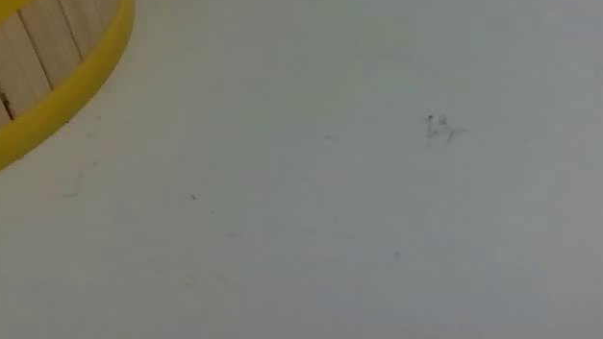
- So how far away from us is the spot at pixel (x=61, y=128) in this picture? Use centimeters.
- 33.9 cm
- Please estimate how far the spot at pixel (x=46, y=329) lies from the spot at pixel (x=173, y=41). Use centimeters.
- 14.2 cm
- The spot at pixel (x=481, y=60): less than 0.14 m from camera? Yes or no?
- no
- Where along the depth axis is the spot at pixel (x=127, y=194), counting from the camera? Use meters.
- 0.311 m
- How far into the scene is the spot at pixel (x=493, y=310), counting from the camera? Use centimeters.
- 25.8 cm
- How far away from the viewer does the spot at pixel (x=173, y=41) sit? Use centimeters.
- 37.1 cm
